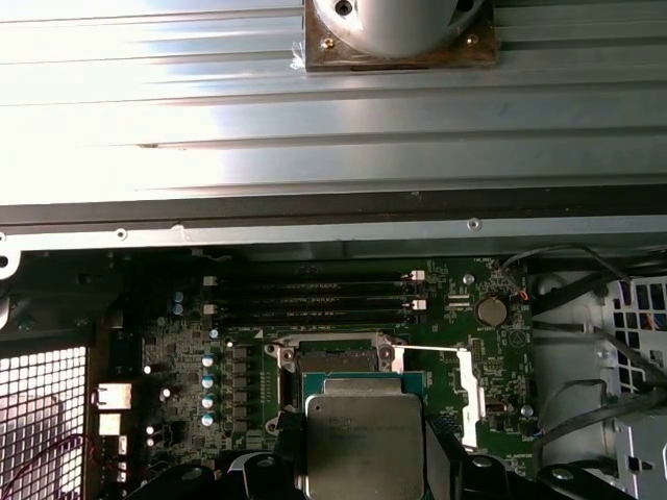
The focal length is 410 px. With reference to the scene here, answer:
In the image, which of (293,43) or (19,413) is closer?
(19,413)

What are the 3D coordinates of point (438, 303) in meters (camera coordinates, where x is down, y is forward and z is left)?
(0.035, 0.302, -0.077)

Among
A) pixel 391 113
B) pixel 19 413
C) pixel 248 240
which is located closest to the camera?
pixel 248 240

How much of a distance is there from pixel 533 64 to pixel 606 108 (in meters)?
0.069

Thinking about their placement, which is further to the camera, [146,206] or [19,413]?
[19,413]

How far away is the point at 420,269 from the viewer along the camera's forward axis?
30.6 cm

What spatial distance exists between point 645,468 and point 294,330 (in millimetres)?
219

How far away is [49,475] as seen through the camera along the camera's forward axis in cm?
23.8

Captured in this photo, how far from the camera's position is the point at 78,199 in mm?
343

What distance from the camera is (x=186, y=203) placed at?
0.162 m

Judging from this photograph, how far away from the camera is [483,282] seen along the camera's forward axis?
0.993 feet

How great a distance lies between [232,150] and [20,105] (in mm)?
195

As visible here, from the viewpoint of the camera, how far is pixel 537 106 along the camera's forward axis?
33.5 centimetres

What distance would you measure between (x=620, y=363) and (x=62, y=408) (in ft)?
1.235

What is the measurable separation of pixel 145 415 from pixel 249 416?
76mm

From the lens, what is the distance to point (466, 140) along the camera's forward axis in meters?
0.334

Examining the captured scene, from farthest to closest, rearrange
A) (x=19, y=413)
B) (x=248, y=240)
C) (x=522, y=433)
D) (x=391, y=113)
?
1. (x=391, y=113)
2. (x=522, y=433)
3. (x=19, y=413)
4. (x=248, y=240)

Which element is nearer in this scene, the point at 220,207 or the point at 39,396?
the point at 220,207

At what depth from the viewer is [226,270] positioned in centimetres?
31.1

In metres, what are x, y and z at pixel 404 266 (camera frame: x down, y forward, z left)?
(0.008, 0.305, -0.053)

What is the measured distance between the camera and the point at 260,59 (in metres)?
0.350

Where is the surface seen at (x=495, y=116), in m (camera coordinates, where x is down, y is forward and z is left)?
(-0.114, 0.336, -0.133)

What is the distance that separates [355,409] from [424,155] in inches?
9.58
